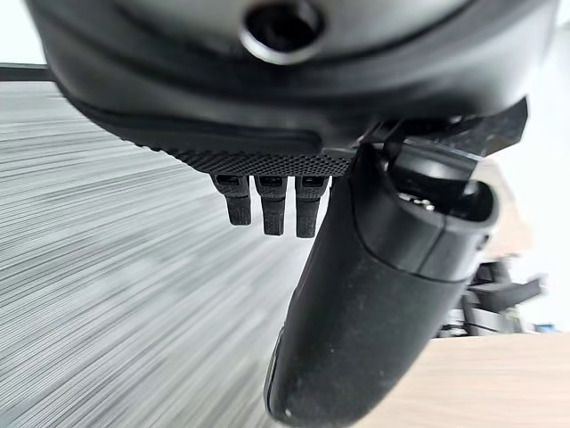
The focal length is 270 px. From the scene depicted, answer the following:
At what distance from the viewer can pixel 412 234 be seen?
0.056 m

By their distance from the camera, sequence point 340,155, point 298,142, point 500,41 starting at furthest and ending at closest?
point 340,155 > point 298,142 > point 500,41

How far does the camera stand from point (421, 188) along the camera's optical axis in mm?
62

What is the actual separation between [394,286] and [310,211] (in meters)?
0.109

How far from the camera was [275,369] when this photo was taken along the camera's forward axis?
8.9 centimetres

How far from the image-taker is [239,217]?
178 mm

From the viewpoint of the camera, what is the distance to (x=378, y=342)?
0.221 ft

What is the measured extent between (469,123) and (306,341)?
0.064 metres

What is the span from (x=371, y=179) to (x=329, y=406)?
6.5 centimetres

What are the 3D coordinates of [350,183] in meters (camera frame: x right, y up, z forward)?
(0.012, 0.010, 0.064)

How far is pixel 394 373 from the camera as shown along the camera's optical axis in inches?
2.87

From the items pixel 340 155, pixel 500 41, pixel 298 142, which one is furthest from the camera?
pixel 340 155

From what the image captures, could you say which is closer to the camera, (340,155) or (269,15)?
(269,15)

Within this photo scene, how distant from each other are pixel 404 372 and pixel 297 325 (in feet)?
0.104

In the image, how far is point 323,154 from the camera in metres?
0.080

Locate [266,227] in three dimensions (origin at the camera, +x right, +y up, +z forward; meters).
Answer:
(-0.024, -0.002, 0.210)

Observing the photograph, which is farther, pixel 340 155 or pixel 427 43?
pixel 340 155

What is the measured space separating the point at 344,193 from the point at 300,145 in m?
0.015

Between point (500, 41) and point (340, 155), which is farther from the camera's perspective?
point (340, 155)

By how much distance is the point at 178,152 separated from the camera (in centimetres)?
7.7

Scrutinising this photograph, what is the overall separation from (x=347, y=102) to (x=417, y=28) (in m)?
0.014

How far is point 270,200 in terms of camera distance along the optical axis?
164mm

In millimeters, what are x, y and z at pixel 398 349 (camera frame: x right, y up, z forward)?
(25, -31, 68)
